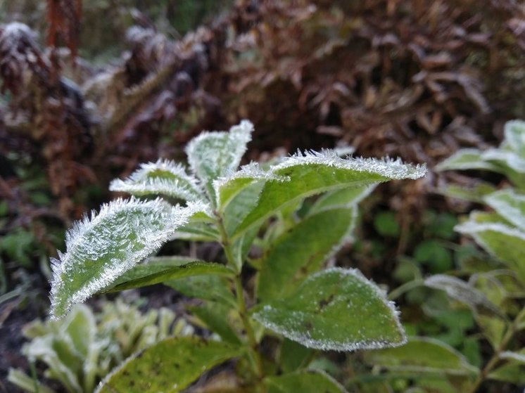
camera depth of the green stem at x=241, y=302: 9 inches
the green leaf at x=321, y=180 camera distance: 7 inches
farther from lens, the surface at x=273, y=271 or the surface at x=359, y=320: The surface at x=273, y=271
the surface at x=334, y=332 distance from lens: 7 inches
the surface at x=278, y=195 depth from viewpoint: 7 inches
